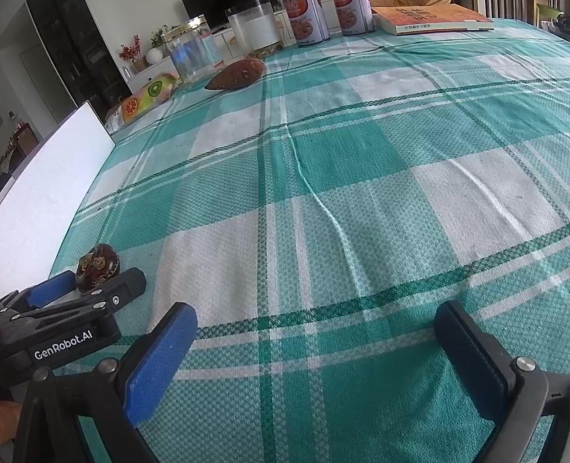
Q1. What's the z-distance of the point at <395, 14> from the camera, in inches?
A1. 14.4

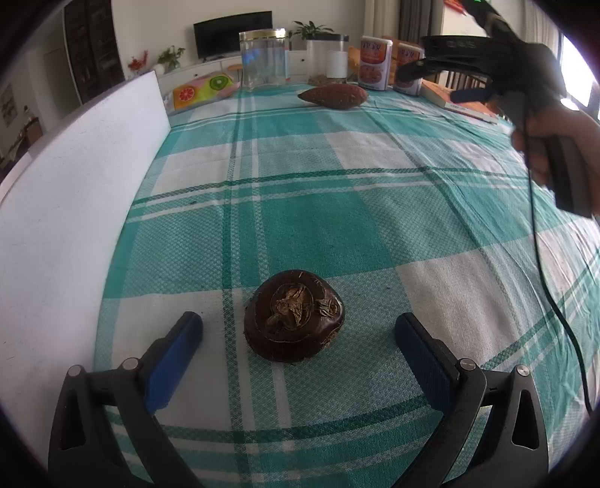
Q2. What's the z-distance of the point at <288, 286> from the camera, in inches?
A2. 4.0

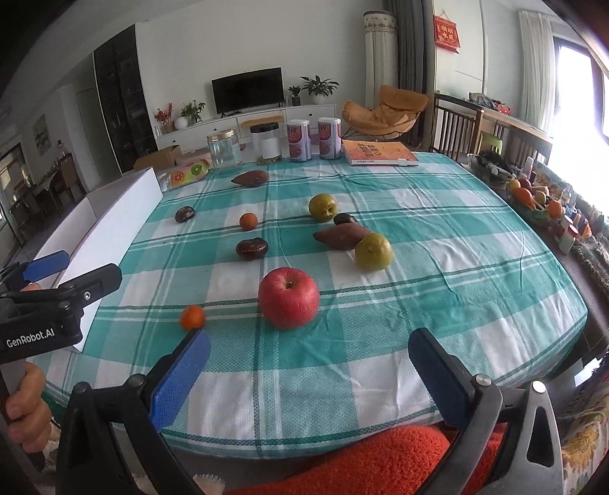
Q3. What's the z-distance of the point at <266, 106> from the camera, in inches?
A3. 95.5

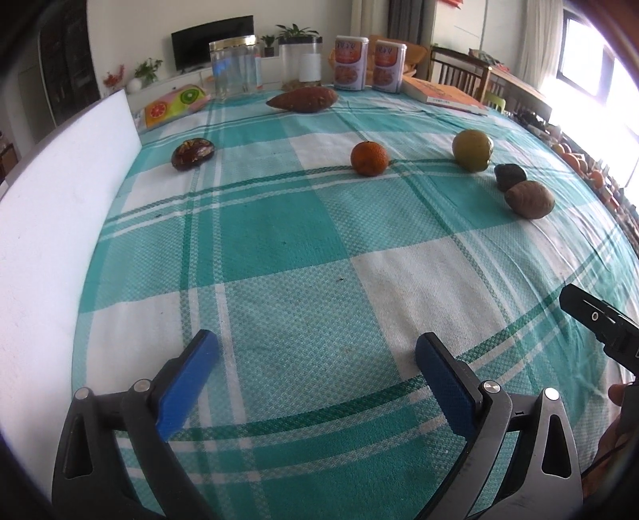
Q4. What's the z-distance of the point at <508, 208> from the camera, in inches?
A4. 7.4

